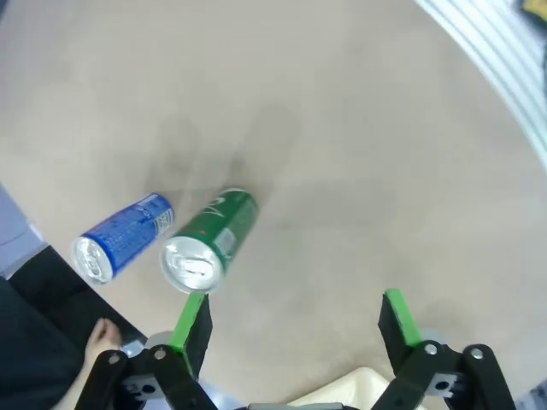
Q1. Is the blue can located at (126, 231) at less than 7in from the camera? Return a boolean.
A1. False

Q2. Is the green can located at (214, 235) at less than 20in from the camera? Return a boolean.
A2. True

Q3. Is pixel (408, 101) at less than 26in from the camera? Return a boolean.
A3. True

